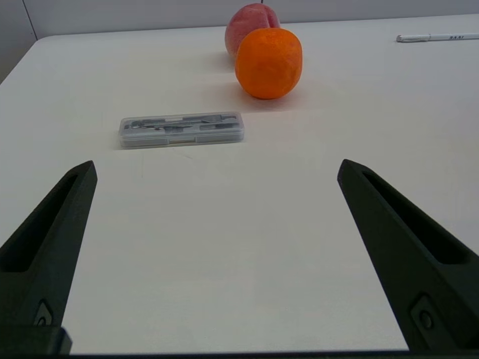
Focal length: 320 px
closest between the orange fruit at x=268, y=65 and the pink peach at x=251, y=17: The orange fruit.
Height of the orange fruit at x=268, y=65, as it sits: 7.0 cm.
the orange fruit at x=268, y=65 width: 7.2 cm.
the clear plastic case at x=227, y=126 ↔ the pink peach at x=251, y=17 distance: 17.8 cm.
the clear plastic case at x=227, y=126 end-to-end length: 12.6 cm.
